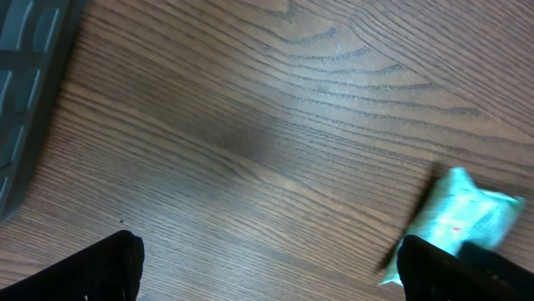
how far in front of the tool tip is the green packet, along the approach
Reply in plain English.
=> The along-axis distance from the fingertips to the green packet works out to 113 millimetres.
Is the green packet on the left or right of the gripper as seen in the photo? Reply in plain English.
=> Relative to my fingers, the green packet is on my right.
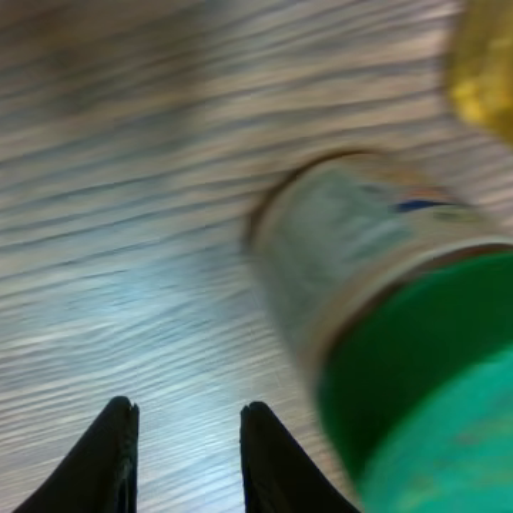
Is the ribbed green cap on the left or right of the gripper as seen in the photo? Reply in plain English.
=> Relative to my fingers, the ribbed green cap is on my right.
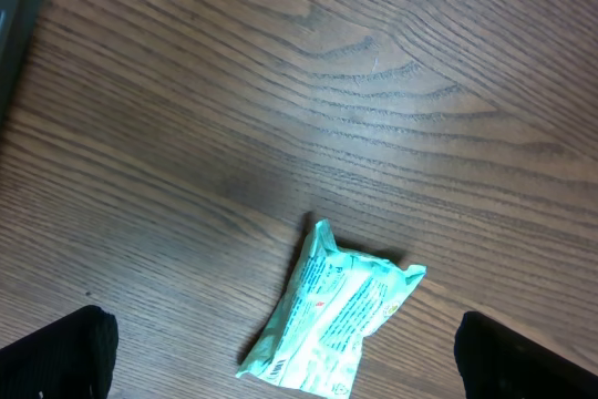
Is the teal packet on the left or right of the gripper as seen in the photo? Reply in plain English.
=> Relative to my fingers, the teal packet is on my right.
